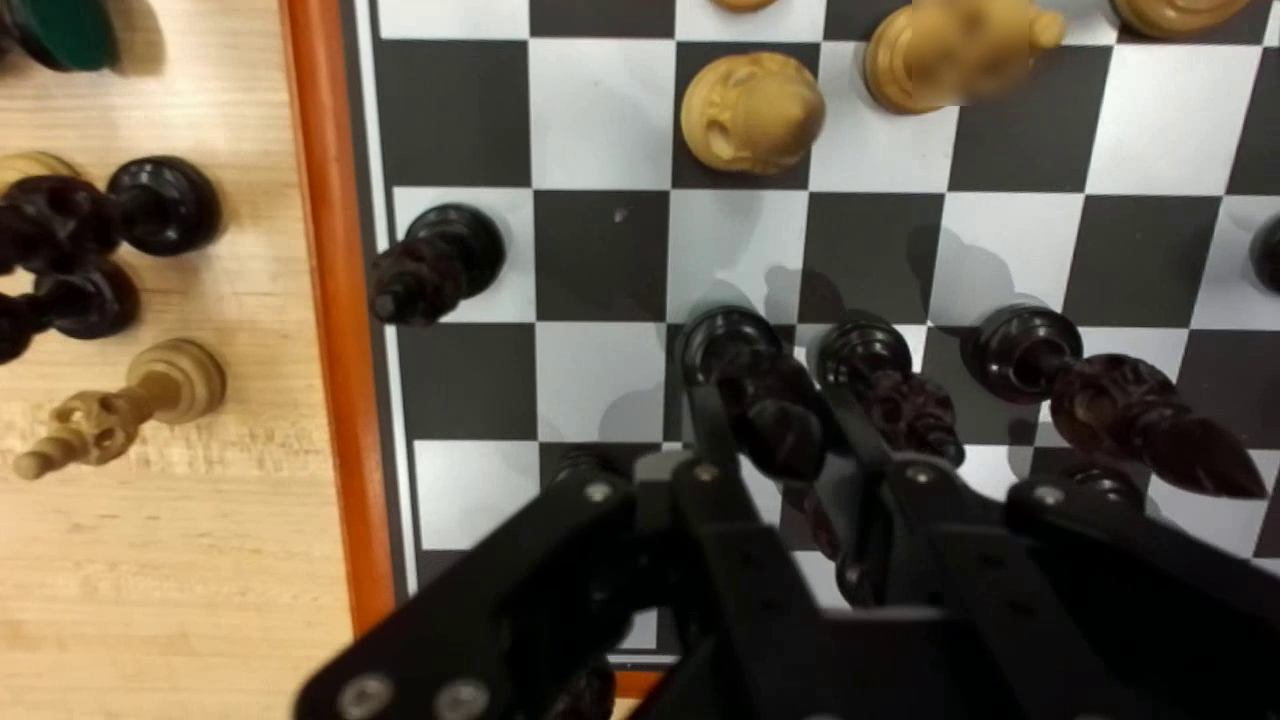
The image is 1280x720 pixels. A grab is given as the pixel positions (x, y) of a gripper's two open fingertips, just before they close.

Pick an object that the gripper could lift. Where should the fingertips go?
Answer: [[335, 162], [508, 383]]

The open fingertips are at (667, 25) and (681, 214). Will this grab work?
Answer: No

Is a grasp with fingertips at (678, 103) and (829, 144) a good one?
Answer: Yes

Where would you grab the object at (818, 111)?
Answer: [[668, 85], [844, 138]]

